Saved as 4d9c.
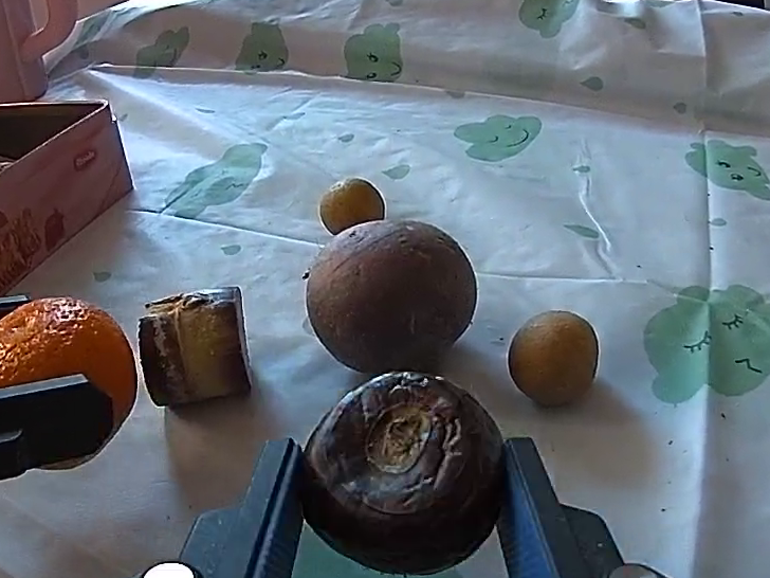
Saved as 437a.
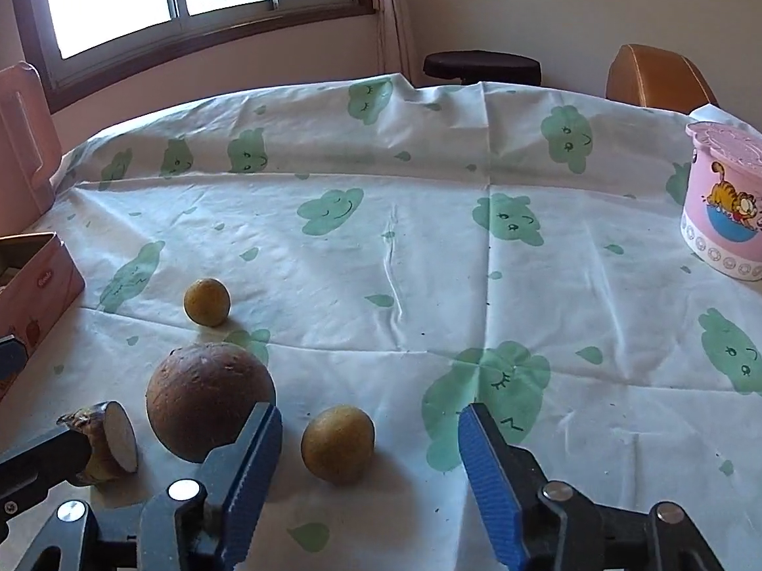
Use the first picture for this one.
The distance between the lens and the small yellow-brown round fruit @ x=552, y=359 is 0.17 m.
